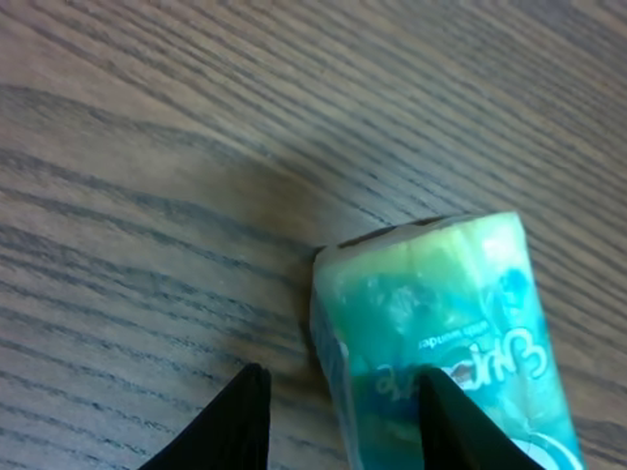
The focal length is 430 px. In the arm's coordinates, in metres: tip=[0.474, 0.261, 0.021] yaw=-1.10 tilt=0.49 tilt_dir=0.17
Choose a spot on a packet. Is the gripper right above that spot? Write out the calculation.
Packet: pixel (465, 313)
Where the gripper would land: (354, 388)
Offset right in the picture: about 0.022 m
Offset up in the picture: about 0.018 m
Picture right, in the arm's axes = (cos(yaw), sin(yaw)) = (cos(-1.10), sin(-1.10)) = (0.454, -0.891)
Picture up, in the arm's axes = (-sin(yaw), cos(yaw)) = (0.891, 0.454)
Move = offset right * picture right + offset up * picture up = 0.022 * (0.454, -0.891) + 0.018 * (0.891, 0.454) = (0.026, -0.011) m
Goal = tip + move = (0.474, 0.261) + (0.026, -0.011) = (0.500, 0.250) m
Length of the move = sqrt(0.026^2 + (-0.011)^2) = 0.028 m
Lined up (within 0.02 m)? 0.028 >= 0.02, so no
